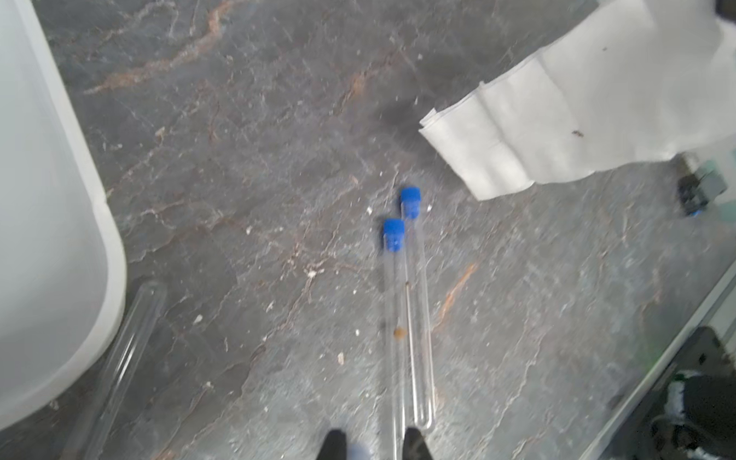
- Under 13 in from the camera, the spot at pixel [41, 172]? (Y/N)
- Y
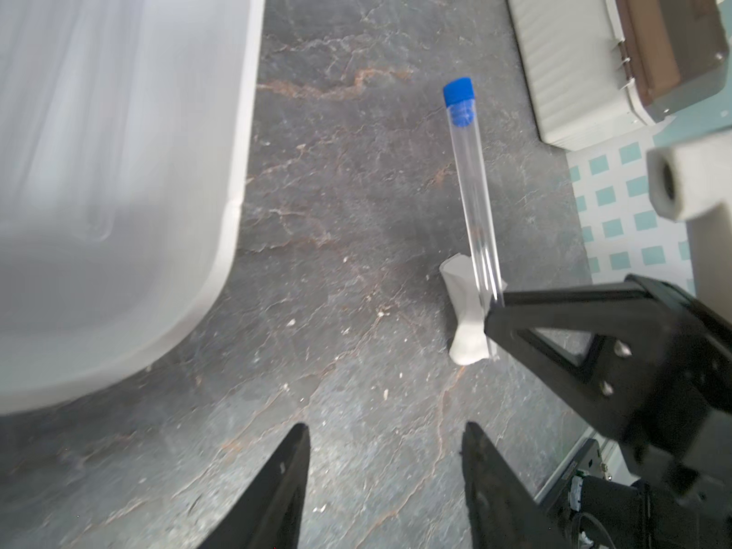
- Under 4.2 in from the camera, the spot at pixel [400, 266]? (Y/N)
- N
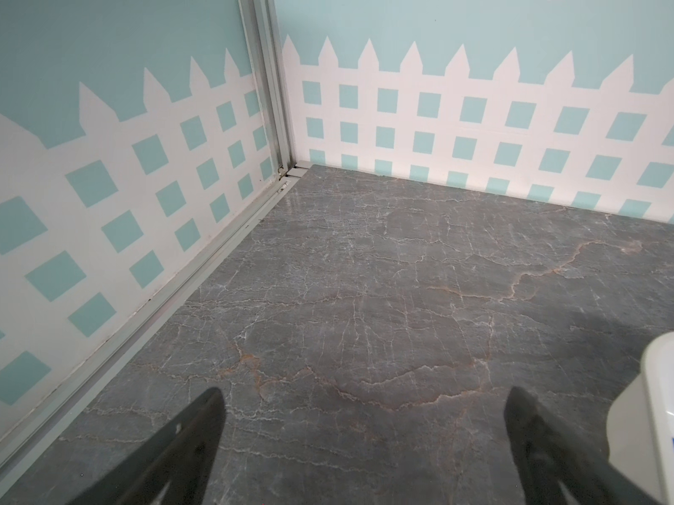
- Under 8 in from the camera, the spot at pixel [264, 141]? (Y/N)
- N
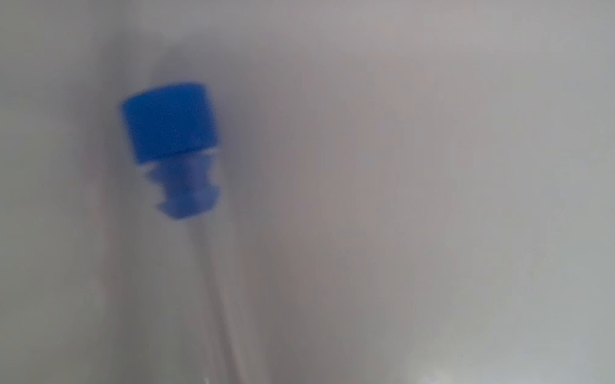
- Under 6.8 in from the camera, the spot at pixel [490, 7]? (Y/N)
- Y
